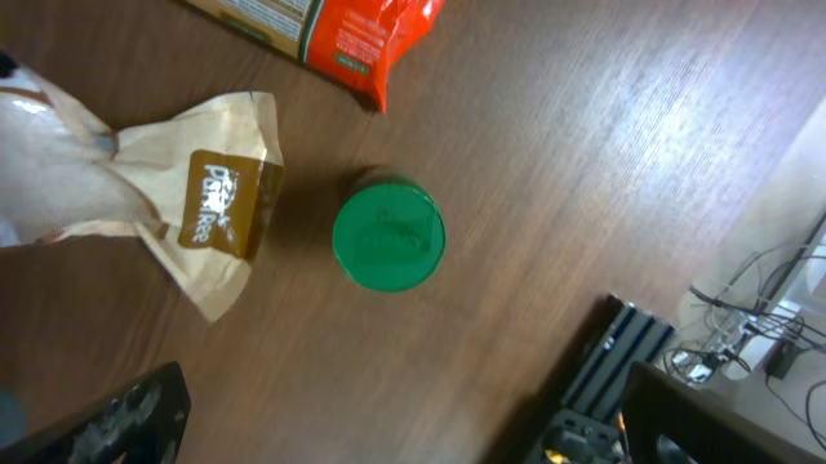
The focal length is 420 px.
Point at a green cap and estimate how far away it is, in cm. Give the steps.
Location: (389, 231)
Edge pixels: (333, 236), (444, 236)
Size in pixels = 444 - 333 = 111 px
Physical size ≈ 6.3 cm
Depth = focal length * physical size / size in pixels = 420 * 6.3 / 111 = 23.8 cm
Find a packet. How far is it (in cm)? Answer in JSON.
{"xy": [171, 182], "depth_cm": 24.9}
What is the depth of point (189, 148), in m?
0.254
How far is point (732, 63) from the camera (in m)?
0.310
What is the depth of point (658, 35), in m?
0.301
